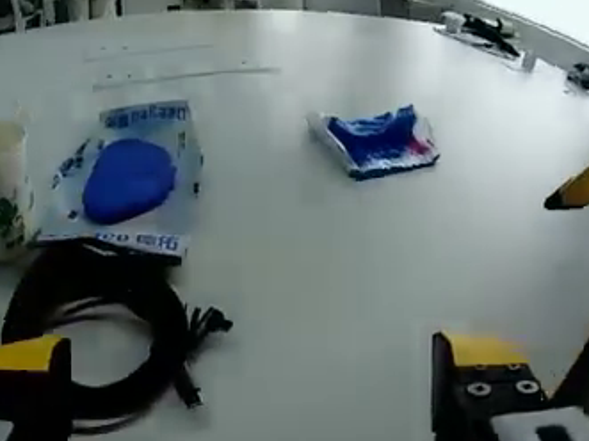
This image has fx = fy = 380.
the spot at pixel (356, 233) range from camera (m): 0.293
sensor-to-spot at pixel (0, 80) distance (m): 0.447
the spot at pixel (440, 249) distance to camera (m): 0.291
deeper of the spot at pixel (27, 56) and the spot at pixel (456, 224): spot at pixel (27, 56)
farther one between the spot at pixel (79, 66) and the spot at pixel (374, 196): spot at pixel (79, 66)
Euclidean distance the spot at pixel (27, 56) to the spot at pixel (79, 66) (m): 0.189
